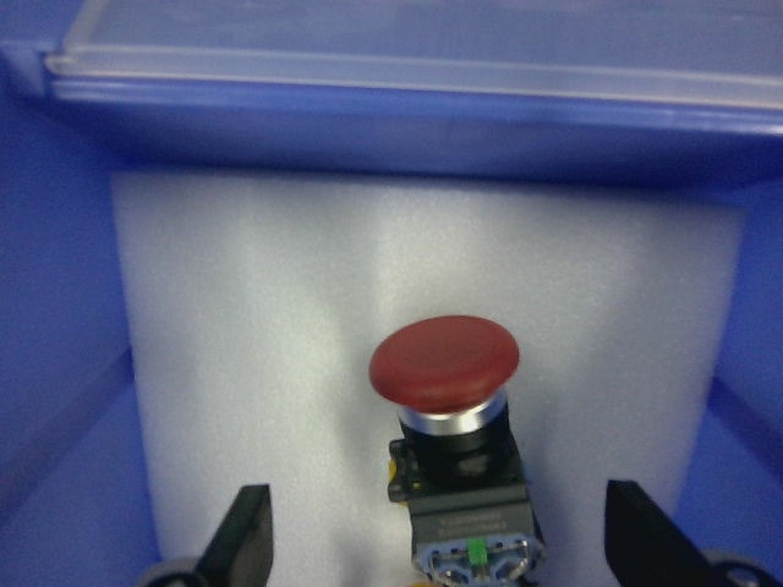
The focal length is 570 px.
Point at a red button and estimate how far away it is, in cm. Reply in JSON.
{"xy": [442, 366], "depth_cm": 14.7}
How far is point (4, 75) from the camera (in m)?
0.108
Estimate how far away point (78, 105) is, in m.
0.116
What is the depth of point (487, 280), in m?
0.165
